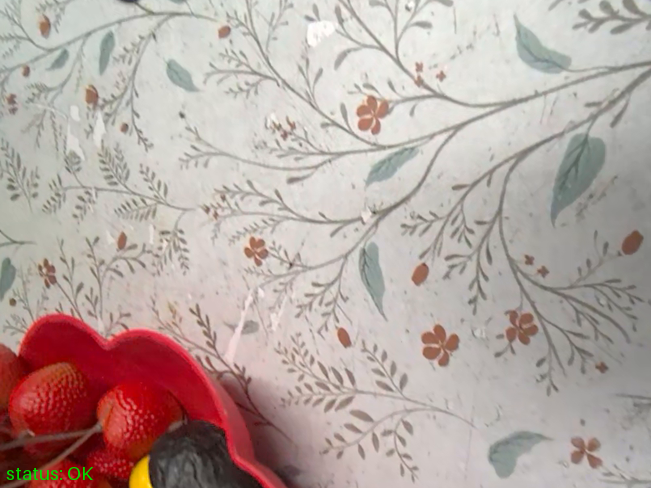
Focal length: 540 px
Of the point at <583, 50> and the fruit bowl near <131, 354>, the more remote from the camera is the fruit bowl near <131, 354>.
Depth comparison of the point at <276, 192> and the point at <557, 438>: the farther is the point at <276, 192>.
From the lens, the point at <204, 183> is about 11.6 inches away.
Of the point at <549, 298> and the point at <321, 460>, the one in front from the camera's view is the point at <549, 298>.
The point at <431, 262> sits 8.8 inches from the camera.
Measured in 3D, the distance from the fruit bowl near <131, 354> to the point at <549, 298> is 7.6 inches.
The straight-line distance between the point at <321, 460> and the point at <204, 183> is 5.7 inches.
